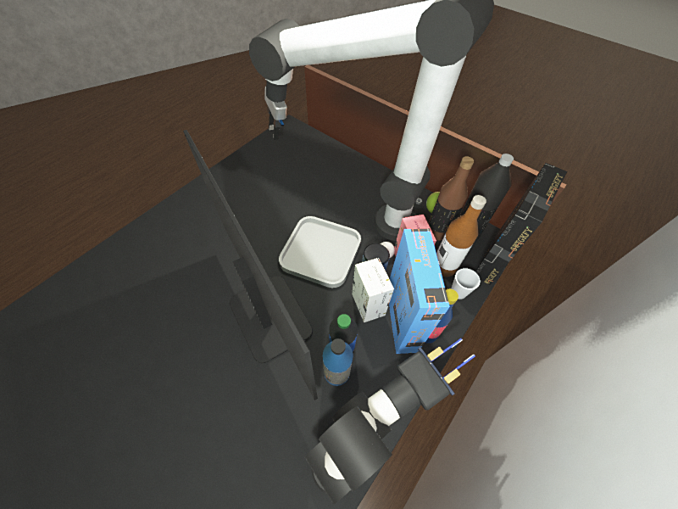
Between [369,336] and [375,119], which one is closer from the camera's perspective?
[369,336]

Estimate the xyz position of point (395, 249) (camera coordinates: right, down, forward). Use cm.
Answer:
(17.5, -1.4, 106.0)

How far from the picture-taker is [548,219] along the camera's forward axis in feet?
7.650

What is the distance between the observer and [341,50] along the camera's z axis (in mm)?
746

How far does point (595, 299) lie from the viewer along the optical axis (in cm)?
94.2

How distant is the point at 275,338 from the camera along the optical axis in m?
0.910

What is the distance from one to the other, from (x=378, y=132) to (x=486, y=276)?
0.722 m

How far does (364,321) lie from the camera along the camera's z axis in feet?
3.093

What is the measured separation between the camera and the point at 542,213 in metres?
0.783

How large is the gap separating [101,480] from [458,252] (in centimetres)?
99.2

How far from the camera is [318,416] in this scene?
0.819 metres

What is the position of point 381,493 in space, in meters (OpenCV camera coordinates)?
(0.185, 1.031, 1.473)

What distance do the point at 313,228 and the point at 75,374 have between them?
29.31 inches

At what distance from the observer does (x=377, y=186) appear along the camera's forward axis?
123.8cm

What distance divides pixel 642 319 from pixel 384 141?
39.99 inches

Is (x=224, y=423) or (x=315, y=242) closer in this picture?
(x=224, y=423)

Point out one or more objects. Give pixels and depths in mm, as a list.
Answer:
- cup [465,281]: 994 mm
- bottle [450,200]: 957 mm
- box [371,289]: 823 mm

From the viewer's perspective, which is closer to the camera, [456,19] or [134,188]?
[456,19]
